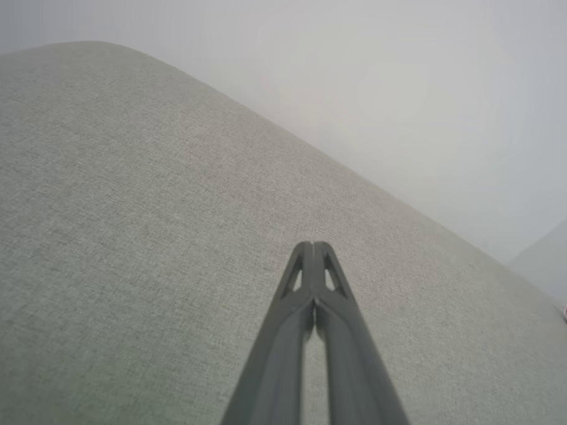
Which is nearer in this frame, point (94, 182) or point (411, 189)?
point (94, 182)

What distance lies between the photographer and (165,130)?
1.039ft

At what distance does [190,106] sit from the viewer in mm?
380

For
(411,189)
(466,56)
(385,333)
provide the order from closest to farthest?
1. (385,333)
2. (466,56)
3. (411,189)

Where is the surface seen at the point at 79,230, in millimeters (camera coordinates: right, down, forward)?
(-128, 11, 203)

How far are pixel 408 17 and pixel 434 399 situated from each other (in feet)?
1.90

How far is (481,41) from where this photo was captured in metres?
0.51

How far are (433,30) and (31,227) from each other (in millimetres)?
622

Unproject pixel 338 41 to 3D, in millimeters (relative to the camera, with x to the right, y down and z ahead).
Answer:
(101, -314, 554)

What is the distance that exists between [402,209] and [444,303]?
179 millimetres

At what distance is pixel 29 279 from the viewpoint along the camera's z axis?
0.17 meters

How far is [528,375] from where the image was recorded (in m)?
0.30

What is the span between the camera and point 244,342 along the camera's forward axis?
0.20m

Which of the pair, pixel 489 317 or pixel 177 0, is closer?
pixel 489 317

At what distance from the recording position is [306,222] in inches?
11.98

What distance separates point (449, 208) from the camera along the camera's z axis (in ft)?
2.32

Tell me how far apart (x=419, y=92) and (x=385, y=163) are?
16.2cm

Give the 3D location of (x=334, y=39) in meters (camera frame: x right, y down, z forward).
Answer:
(0.093, -0.317, 0.554)

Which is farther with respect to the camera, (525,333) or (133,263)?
(525,333)

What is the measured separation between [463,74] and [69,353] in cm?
67.8

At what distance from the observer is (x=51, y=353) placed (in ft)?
0.51

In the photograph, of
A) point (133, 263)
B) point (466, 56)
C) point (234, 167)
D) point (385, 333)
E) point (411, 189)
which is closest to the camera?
point (133, 263)

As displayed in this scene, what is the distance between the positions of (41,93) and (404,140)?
589mm
